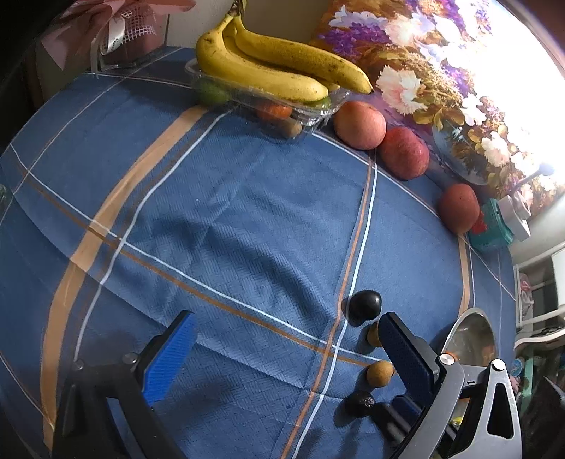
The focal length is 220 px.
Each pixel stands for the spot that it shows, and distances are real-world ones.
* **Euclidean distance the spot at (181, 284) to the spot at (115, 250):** 6.7 centimetres.
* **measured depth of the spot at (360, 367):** 16.7 centimetres.
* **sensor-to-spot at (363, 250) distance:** 20.8 centimetres.
